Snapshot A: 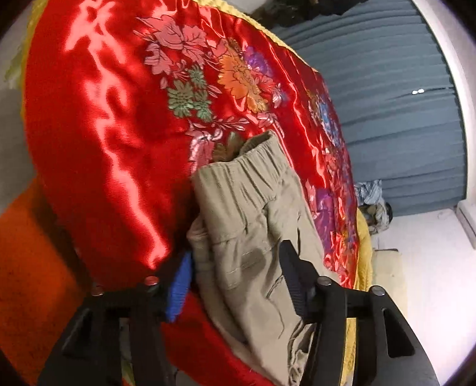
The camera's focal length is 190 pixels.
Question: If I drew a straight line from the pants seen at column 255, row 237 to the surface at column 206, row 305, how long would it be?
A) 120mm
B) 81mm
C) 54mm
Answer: C

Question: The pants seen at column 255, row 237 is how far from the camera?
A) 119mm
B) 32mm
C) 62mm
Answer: A

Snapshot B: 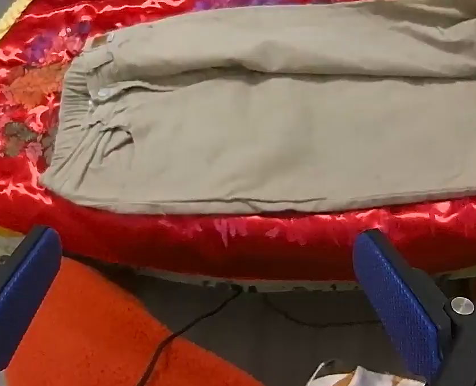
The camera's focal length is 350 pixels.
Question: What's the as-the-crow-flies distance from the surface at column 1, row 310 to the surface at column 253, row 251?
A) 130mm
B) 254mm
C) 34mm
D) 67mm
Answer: B

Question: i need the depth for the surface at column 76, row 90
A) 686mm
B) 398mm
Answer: B

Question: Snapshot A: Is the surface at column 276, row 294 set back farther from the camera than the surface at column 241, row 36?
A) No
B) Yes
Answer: A

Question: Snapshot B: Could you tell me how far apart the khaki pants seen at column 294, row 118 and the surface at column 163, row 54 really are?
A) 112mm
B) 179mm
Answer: B

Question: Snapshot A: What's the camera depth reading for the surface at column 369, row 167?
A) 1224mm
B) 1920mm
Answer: B

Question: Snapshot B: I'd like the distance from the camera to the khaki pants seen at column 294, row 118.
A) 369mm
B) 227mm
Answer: A

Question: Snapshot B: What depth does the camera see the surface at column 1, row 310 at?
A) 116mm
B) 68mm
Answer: B

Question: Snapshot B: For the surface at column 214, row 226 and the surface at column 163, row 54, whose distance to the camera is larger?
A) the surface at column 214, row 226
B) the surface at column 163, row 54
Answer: B

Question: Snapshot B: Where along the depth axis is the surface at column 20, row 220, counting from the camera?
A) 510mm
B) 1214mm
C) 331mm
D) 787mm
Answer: C

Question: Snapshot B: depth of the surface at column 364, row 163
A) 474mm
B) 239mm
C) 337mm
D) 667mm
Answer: C

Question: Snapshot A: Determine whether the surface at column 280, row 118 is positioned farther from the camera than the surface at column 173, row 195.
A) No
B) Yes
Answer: B

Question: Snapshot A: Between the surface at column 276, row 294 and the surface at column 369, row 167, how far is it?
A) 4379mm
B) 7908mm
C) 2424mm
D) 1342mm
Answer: C

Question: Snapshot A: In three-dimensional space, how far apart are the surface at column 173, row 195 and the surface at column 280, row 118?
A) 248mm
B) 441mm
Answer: A

